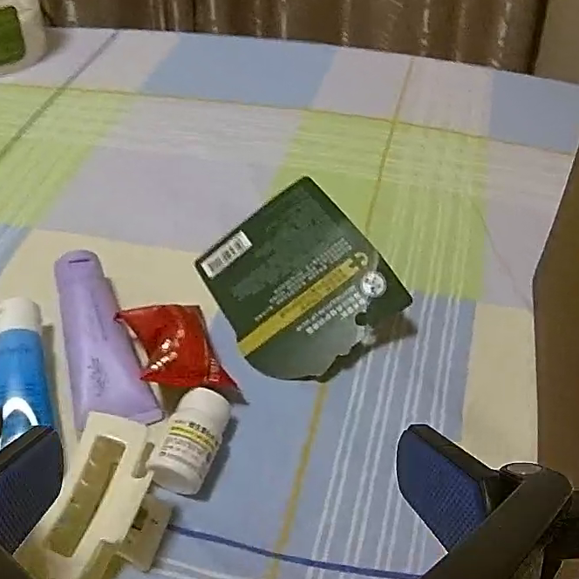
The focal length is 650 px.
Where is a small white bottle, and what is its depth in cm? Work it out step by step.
Pixel: (190, 439)
Edge pixels: (167, 490), (215, 391)
Span in pixels = sqrt((215 - 167)^2 + (490 - 391)^2) = 110 px
Actual span ≈ 5.4 cm
Depth = focal length * actual span / span in pixels = 650 * 5.4 / 110 = 31.9 cm
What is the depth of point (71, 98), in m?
0.552
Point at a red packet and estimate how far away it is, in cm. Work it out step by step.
Pixel: (178, 342)
Edge pixels: (144, 371), (210, 340)
Span in pixels = sqrt((210 - 144)^2 + (371 - 340)^2) = 73 px
Actual span ≈ 3.8 cm
Depth = focal length * actual span / span in pixels = 650 * 3.8 / 73 = 33.8 cm
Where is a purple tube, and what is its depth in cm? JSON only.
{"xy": [100, 346], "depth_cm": 34.6}
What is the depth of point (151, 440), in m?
0.326
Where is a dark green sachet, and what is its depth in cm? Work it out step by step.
Pixel: (303, 275)
Edge pixels: (235, 341), (365, 234)
Span in pixels = sqrt((365 - 235)^2 + (341 - 234)^2) = 168 px
Actual span ≈ 9.4 cm
Depth = focal length * actual span / span in pixels = 650 * 9.4 / 168 = 36.4 cm
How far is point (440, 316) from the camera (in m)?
0.368
